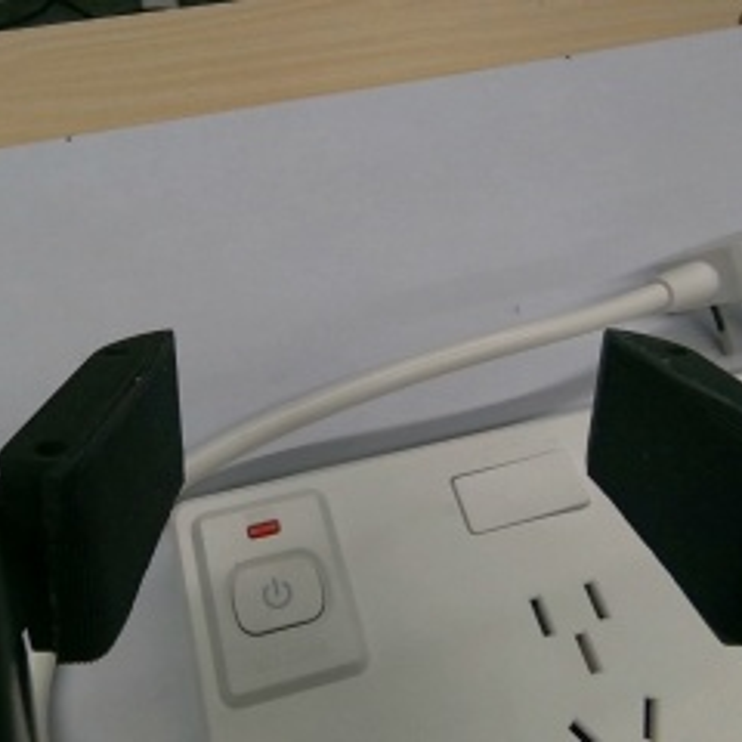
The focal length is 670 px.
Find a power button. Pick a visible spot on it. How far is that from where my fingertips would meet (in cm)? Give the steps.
Where the fingertips would meet: at (403, 383), depth ≈ 11.2 cm
Power button: at (276, 579), depth ≈ 13.7 cm
Forward = object depth − fingertip depth = 13.7 − 11.2 = 2.5 cm
Right of the fingertips ≈ -2.4 cm
Down from the fingertips ≈ 4.0 cm
Straight-line distance = √(forward² + right² + down²) = √(2.5² + (-2.4)² + 4.0²) = 5.3 cm
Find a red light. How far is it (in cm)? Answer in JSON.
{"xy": [264, 530], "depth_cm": 14.2}
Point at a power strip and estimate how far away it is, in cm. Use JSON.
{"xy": [437, 598], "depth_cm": 13.9}
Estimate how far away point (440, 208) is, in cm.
22.9
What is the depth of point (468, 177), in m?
0.237
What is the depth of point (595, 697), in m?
0.132
